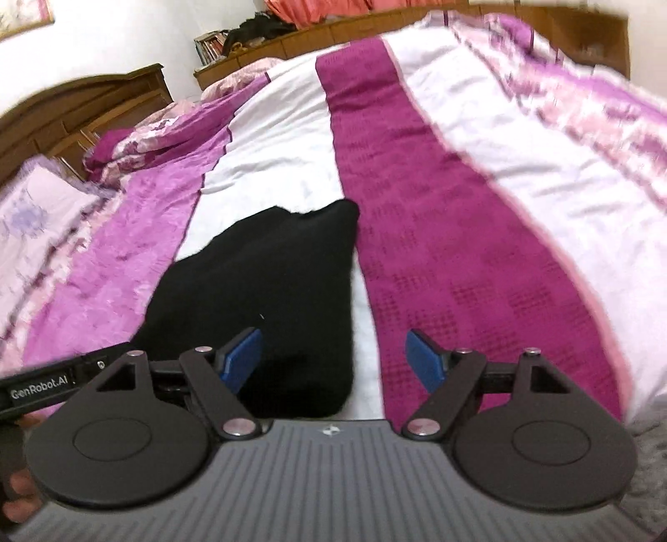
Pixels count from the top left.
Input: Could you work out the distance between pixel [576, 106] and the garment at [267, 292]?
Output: 707 millimeters.
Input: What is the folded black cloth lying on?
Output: It is lying on a bed covered with a white, purple and pink striped bedspread.
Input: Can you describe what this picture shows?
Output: A gripper with blue-padded fingers faces a folded black cloth on a bed with a striped, patterned bedspread, with wooden furniture in the background.
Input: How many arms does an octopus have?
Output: An octopus has eight arms.
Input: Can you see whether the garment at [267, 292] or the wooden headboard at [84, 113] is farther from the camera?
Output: The wooden headboard.
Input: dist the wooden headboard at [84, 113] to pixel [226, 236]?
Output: 1612 millimeters.
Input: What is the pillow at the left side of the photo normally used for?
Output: It is normally used to support a person's head while they rest or sleep.
